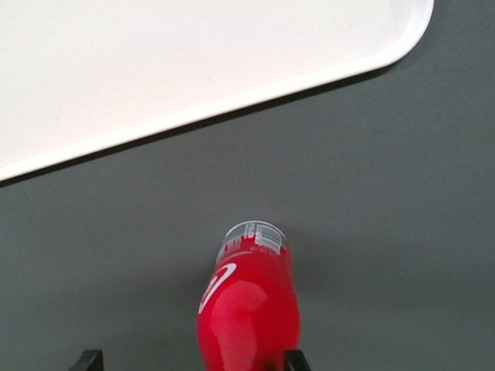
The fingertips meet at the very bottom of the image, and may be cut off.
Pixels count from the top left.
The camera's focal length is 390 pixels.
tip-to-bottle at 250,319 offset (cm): right 2.6, up 1.2, forward 1.6
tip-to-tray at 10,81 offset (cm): left 13.8, up 14.3, forward 14.5
